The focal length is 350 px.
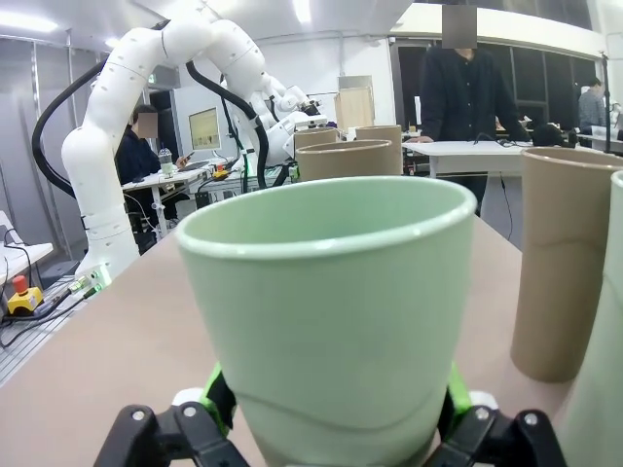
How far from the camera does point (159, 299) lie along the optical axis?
16.23 inches

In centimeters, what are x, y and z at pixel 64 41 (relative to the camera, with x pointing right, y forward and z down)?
(-294.4, 285.1, -244.2)

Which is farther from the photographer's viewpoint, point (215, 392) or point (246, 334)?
point (215, 392)

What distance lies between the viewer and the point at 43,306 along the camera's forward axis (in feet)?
2.23

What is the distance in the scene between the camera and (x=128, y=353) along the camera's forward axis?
305mm

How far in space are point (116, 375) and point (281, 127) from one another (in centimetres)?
70.7

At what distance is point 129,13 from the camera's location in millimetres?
3144

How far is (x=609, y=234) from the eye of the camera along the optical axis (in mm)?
114

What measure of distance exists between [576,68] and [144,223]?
6702 mm

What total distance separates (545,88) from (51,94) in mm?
7037

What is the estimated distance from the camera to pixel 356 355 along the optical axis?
0.212 ft

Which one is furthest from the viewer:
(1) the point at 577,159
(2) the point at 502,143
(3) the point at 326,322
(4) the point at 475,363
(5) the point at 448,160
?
(2) the point at 502,143

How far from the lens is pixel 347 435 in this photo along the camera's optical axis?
75 mm

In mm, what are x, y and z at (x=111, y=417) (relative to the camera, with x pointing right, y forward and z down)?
(-160, 221, 136)

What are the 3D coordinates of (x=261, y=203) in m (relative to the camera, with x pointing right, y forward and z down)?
(-0.017, 0.116, -0.014)

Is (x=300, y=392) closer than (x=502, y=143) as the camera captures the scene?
Yes

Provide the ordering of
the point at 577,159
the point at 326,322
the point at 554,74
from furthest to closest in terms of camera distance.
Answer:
1. the point at 554,74
2. the point at 577,159
3. the point at 326,322

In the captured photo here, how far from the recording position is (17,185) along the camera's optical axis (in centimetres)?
252.4

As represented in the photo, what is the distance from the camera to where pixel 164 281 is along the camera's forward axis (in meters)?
0.46

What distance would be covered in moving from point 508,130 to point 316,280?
2.35 meters

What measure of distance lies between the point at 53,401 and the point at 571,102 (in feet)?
21.95

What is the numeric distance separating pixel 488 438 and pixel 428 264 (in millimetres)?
59

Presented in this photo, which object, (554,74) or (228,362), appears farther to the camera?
(554,74)
